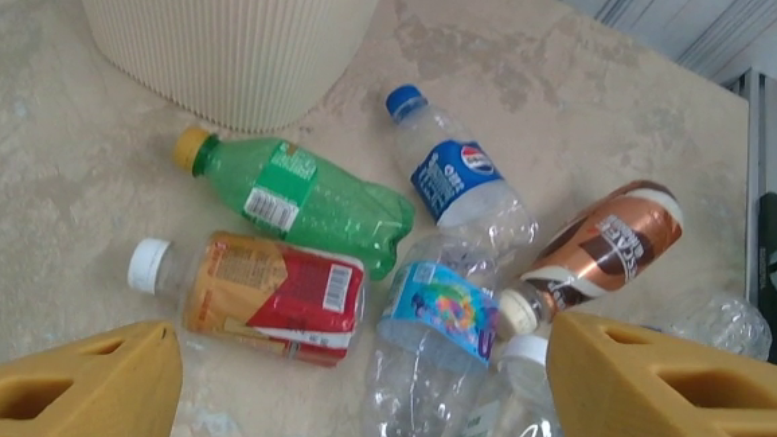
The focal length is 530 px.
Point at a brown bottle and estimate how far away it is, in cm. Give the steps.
Pixel: (624, 230)
Endpoints: (561, 231), (605, 292)
Apparent size = √((605 − 561)² + (292 − 231)²) = 75 px
Real size ≈ 4.8 cm
Distance from the camera = focal length × real size / apparent size = 530 × 4.8 / 75 = 33.9 cm
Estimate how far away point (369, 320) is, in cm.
34.0
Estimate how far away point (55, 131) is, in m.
0.370
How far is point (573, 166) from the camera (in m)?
0.468
